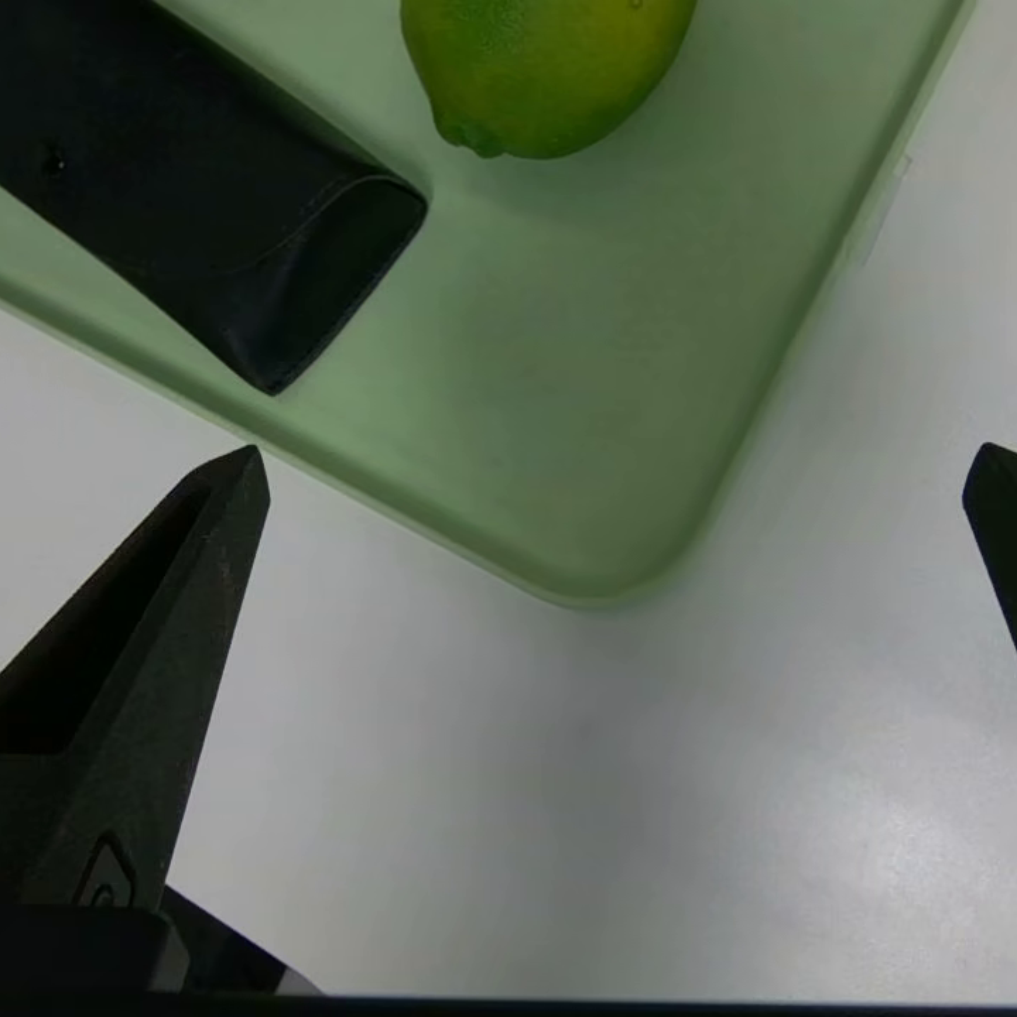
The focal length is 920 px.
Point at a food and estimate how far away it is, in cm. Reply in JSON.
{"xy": [543, 68], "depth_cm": 19.8}
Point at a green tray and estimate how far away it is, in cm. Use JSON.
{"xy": [530, 397], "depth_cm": 25.3}
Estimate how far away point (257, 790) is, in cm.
27.7
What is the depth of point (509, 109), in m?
0.207
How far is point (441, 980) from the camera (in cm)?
26.4
